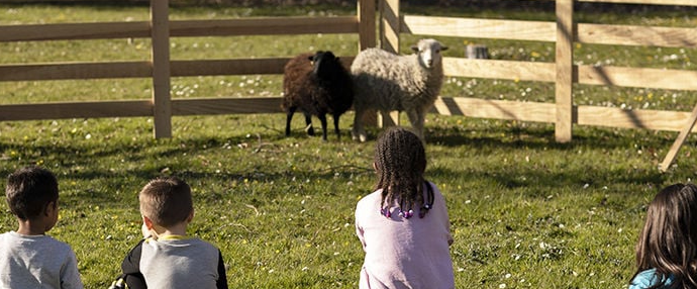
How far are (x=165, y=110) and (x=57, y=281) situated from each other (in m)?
13.4

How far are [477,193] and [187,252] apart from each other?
8.19 metres

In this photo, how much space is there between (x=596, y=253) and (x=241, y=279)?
8.63 feet

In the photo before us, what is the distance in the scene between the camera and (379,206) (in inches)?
426

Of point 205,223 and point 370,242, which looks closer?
point 370,242

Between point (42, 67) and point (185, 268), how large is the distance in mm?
13292

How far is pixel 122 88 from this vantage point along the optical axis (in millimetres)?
31585

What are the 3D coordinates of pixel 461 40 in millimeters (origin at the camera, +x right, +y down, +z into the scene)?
(1963, -1805, 38782)

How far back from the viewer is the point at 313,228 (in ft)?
54.3

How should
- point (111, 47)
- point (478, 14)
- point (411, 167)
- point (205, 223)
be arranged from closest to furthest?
1. point (411, 167)
2. point (205, 223)
3. point (111, 47)
4. point (478, 14)

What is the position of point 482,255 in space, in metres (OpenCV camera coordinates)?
(0.89, 0.74, 14.84)

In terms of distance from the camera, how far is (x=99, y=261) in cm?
1473

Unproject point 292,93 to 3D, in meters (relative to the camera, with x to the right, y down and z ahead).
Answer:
(-0.60, -0.55, 23.73)

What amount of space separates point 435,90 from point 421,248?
1219 centimetres

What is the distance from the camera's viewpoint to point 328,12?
49.6 m

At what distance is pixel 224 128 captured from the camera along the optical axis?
24900 millimetres

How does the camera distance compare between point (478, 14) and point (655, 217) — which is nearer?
point (655, 217)

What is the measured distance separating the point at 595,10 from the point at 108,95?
23.9m

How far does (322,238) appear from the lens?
1596 cm

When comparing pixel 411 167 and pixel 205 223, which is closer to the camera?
pixel 411 167

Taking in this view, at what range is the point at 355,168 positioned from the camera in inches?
815

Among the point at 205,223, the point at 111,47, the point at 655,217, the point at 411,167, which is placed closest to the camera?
the point at 655,217

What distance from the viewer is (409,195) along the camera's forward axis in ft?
35.0
